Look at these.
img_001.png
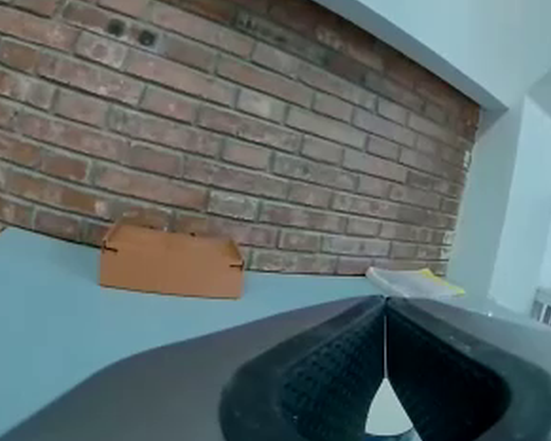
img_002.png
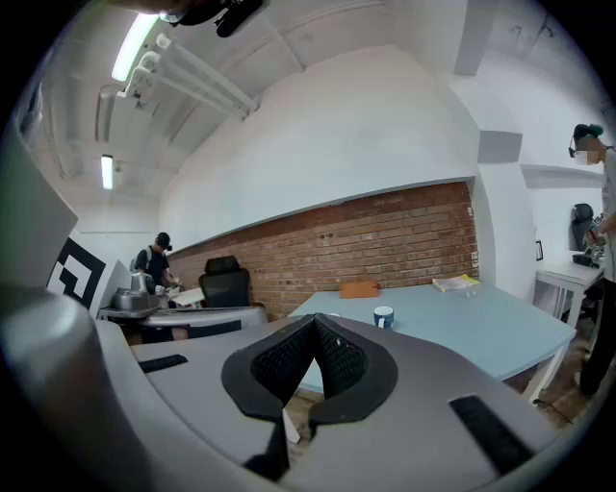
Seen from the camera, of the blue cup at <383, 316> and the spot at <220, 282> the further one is the spot at <220, 282>.
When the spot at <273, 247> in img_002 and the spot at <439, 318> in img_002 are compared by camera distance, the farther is the spot at <273, 247> in img_002.
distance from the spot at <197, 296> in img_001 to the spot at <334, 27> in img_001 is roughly 0.681 m
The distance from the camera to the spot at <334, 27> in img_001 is 0.619 m.
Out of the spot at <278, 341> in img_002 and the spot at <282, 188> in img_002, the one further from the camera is the spot at <282, 188> in img_002.
